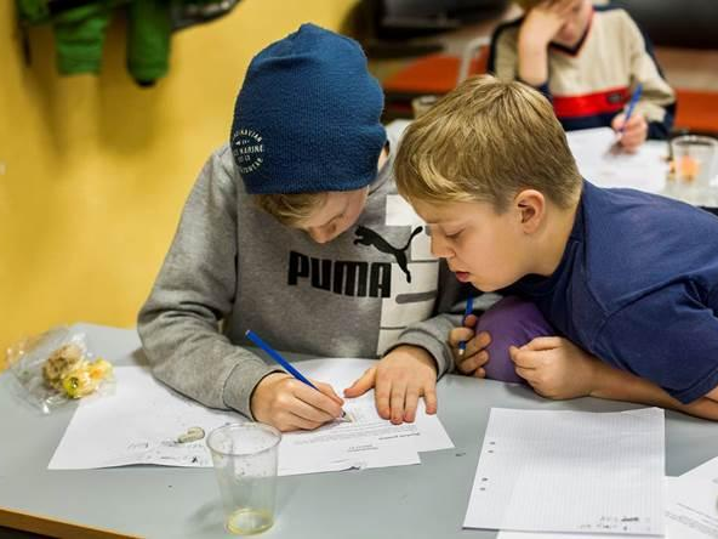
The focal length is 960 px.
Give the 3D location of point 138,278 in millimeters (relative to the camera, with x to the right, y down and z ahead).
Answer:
(-669, 28, 2918)

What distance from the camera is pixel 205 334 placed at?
148 cm

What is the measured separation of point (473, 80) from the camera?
1338 millimetres

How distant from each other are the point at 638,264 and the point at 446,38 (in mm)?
3295

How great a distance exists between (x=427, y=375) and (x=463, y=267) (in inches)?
7.4

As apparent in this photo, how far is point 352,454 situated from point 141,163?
1854mm

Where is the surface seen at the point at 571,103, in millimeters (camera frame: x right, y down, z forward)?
(608, -473, 2748)

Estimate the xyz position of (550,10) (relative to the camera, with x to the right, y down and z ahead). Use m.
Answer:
(0.53, -0.72, 2.69)

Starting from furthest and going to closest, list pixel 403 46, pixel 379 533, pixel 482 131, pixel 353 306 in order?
pixel 403 46
pixel 353 306
pixel 482 131
pixel 379 533

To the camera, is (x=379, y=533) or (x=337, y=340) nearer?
(x=379, y=533)

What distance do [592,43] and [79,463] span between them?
2024 mm

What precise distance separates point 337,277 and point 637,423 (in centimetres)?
51

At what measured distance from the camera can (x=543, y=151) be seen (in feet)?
4.15

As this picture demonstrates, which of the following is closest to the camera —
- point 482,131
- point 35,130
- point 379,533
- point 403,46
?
point 379,533

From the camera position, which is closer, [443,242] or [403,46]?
[443,242]

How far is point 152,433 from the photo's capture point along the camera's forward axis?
1.30 meters

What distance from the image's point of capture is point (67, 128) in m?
2.50

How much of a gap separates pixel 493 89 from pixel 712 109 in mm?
2366

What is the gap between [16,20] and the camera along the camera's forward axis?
224cm

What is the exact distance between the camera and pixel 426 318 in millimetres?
1545

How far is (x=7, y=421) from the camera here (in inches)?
53.2

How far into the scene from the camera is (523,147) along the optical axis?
1254 mm

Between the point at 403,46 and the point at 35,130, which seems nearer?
the point at 35,130
